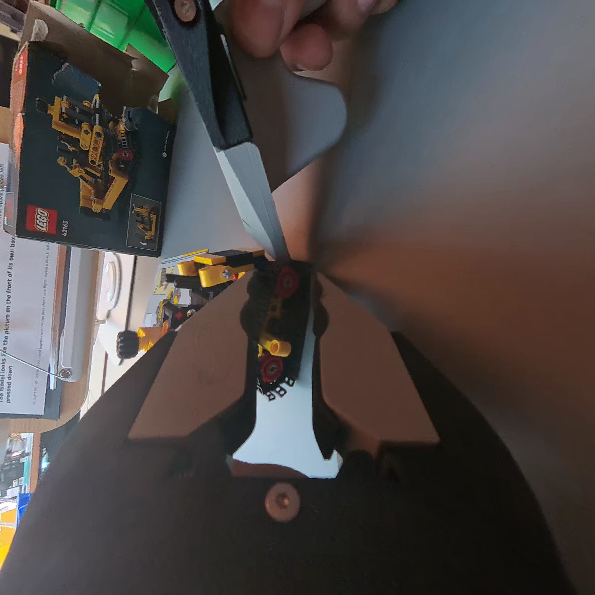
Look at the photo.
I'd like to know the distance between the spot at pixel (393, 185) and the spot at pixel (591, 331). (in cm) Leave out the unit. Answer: 8.4
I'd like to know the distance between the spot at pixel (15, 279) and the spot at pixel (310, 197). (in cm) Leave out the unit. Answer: 33.4
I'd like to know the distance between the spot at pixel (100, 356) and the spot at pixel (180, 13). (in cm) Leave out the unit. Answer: 55.4
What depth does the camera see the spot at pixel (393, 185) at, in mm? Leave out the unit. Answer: 129
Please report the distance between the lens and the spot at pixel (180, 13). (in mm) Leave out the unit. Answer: 81
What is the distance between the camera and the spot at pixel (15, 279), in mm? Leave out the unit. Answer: 292
